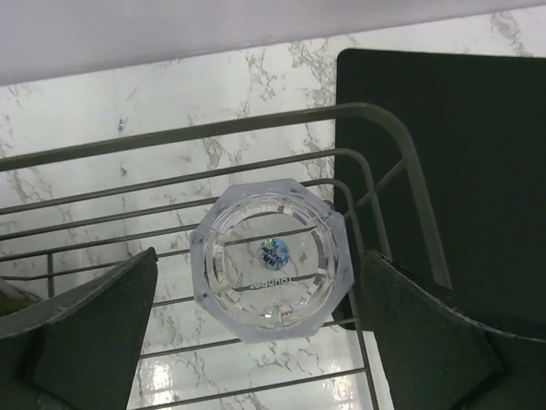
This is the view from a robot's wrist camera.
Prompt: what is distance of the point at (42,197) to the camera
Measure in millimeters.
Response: 262

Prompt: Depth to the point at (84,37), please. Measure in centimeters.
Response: 25.6

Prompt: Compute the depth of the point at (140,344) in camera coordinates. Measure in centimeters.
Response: 12.7

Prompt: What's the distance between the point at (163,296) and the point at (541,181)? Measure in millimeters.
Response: 286

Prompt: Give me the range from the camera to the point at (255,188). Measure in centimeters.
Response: 14.5

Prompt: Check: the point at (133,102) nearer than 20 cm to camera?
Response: no

